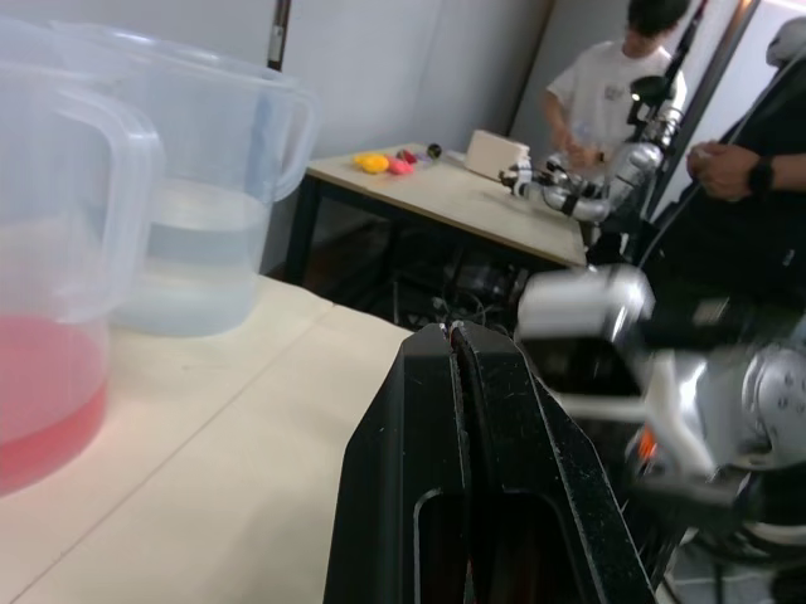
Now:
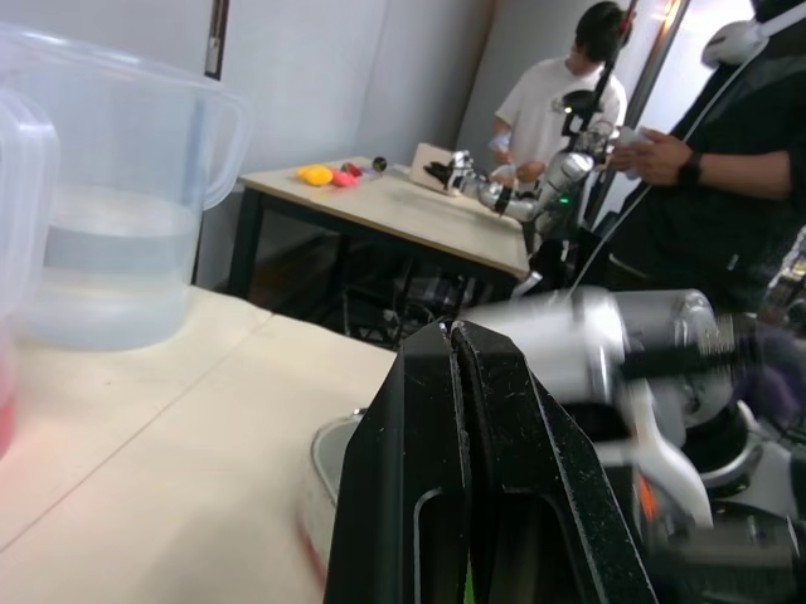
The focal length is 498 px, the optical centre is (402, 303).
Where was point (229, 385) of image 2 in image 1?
[296, 374]
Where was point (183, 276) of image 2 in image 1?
[253, 266]
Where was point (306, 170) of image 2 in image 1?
[363, 158]
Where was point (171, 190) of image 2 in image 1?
[245, 184]
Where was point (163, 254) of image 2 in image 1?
[236, 246]
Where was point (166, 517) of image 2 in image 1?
[243, 499]
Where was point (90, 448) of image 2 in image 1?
[172, 429]
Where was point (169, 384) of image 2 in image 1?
[240, 370]
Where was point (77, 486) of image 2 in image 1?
[163, 464]
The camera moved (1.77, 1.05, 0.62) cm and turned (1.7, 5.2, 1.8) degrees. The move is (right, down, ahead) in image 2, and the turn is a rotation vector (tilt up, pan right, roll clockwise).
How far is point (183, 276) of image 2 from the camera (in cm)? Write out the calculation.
Same point in image 1: (253, 266)
Lens distortion: small
With the camera's turn undone = (253, 266) rotated by (-1.7, -5.2, -1.8) degrees = (202, 285)
Parallax in x = 202 - 183 = 19 px
Pixels from centre = 202 - 402 = -200 px
Depth = (focal length * move right - pixels from centre * move ahead) / parallax = (498 * 1.77 - (-200) * 0.62) / 19 = (881.46 - (-124)) / 19 = 1005.46 / 19 = 52.9 cm
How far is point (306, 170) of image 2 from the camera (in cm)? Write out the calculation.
Same point in image 1: (363, 158)
Lens distortion: small
With the camera's turn undone = (363, 158) rotated by (-1.7, -5.2, -1.8) degrees = (313, 174)
Parallax in x = 313 - 306 = 7 px, too small to triangulate
Depth by eye ~ 141.6 cm
